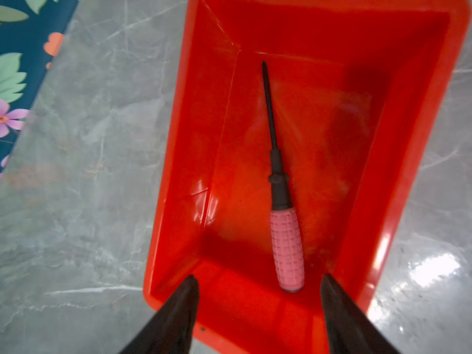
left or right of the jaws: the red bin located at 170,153 Left.
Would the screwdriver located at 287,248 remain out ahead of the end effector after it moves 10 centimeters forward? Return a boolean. False
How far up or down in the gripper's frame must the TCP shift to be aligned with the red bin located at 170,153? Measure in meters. 0.04 meters up.
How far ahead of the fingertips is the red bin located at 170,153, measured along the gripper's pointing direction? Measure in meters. 0.05 meters.
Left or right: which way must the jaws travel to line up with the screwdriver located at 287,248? Right.
